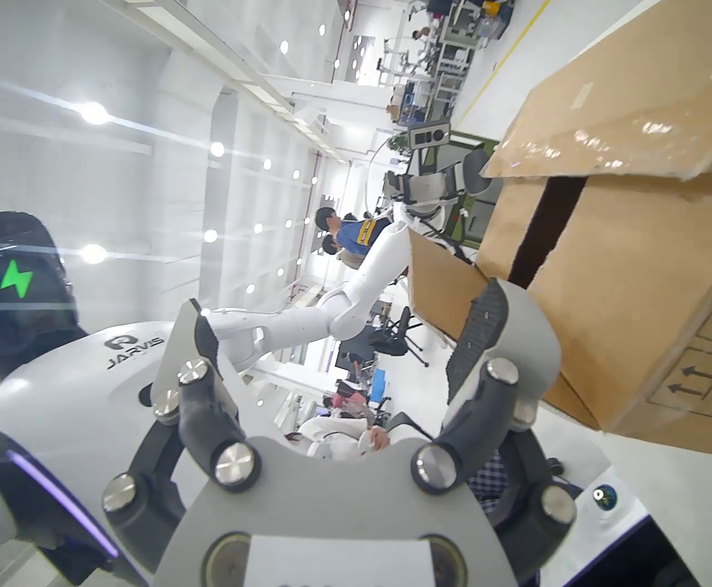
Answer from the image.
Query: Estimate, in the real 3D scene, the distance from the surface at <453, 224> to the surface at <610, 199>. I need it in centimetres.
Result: around 153.2 cm
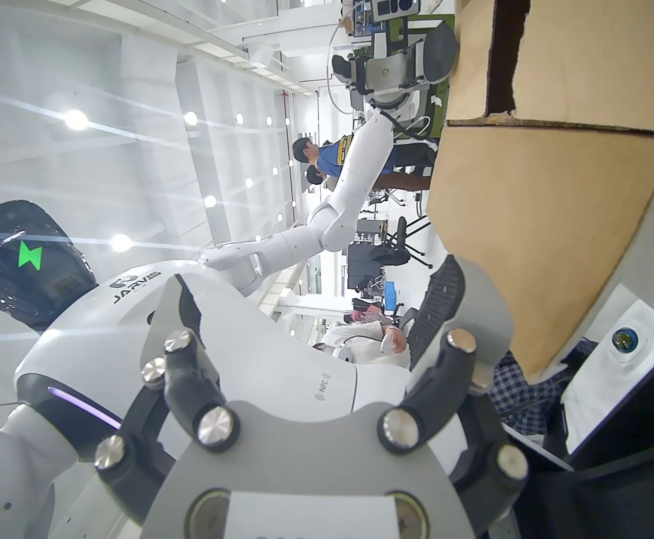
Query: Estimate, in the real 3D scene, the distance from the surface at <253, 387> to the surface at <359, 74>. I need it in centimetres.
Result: around 42.7 cm
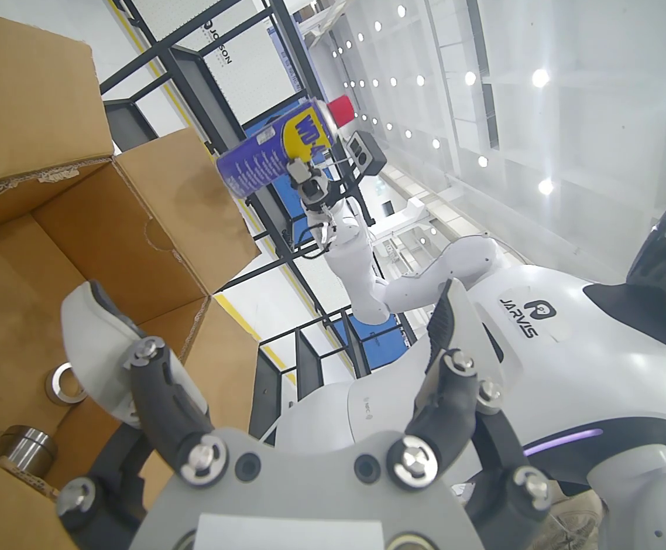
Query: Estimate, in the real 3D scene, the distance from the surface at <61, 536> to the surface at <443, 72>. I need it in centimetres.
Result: around 694.8 cm
